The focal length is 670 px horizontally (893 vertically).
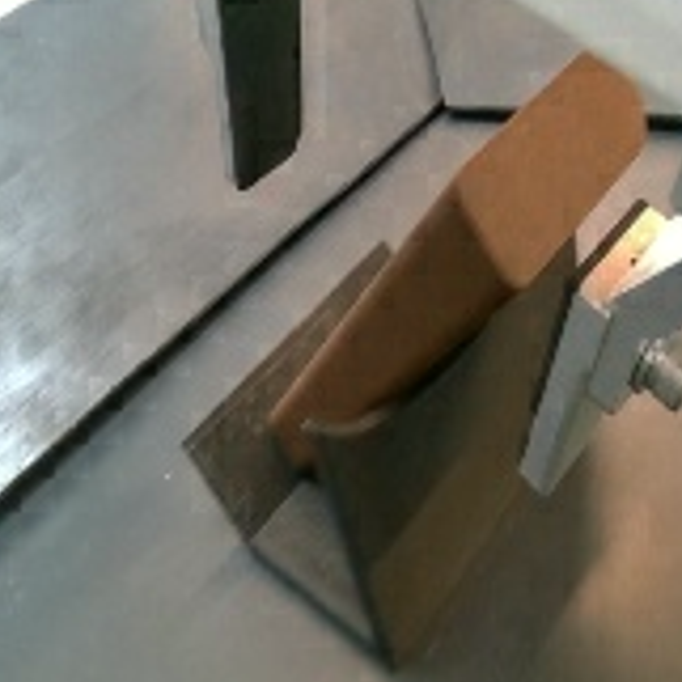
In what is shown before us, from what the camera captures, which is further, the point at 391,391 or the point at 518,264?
the point at 391,391

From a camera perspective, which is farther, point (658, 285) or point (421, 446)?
point (421, 446)

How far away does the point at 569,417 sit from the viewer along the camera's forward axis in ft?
0.398

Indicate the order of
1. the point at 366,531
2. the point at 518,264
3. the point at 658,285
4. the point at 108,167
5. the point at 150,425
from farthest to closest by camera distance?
the point at 108,167 > the point at 150,425 > the point at 366,531 > the point at 518,264 > the point at 658,285

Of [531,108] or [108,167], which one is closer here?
[531,108]

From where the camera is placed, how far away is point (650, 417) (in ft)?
0.790

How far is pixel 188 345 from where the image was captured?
396 millimetres

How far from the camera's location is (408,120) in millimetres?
495

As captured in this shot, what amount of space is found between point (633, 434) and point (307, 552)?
0.124 m

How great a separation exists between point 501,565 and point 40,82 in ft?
1.188

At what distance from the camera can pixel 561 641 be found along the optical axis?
193mm

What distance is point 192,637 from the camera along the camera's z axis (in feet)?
0.793

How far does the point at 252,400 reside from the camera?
0.272 meters

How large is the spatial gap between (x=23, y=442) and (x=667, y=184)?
348 millimetres

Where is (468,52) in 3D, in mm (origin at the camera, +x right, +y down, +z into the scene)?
(92, -155, 490)

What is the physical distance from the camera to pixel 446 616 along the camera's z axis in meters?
0.212

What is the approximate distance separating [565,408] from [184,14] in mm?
421

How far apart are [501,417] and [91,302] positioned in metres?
0.256

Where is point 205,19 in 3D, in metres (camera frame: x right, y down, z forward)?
(-0.031, -0.055, 0.157)

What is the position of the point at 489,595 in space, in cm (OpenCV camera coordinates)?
(4.9, 6.2, 21.2)

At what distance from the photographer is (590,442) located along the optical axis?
24.1cm

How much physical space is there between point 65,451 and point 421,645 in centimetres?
23.7

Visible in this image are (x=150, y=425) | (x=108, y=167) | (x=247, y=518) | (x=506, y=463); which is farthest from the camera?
(x=108, y=167)
